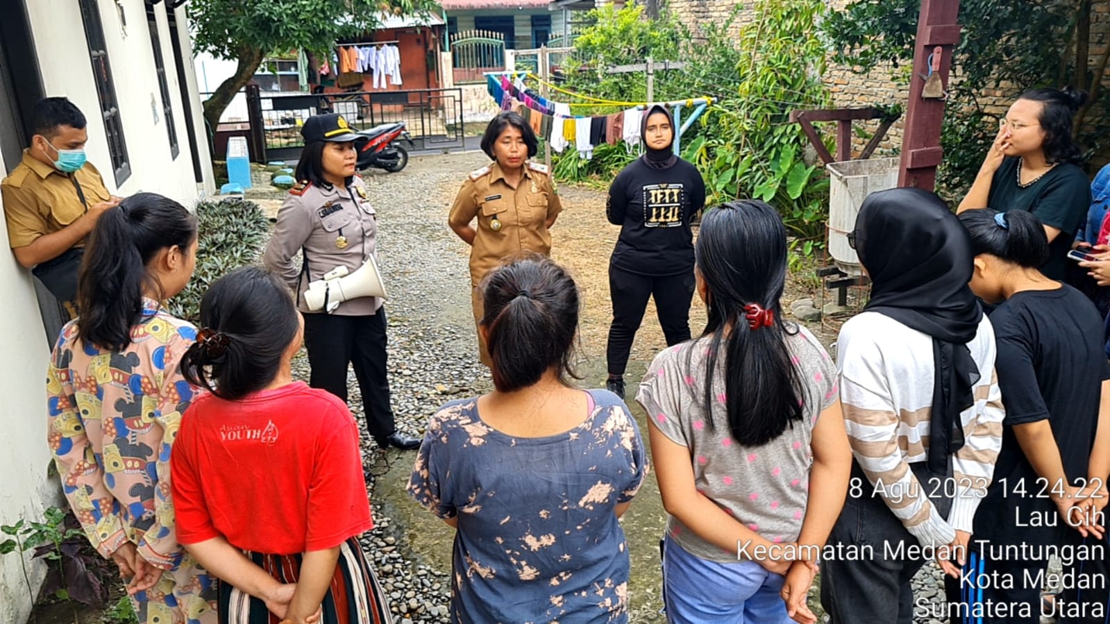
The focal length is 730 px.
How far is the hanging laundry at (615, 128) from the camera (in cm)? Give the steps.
Opposite edges: (615, 113), (613, 145)
True size ≈ 33.1 cm
Size in the image = √((615 - 613)² + (145 - 113)²) = 32 px
Depth = focal length × true size / size in the image = 730 × 33.1 / 32 = 755.1 cm
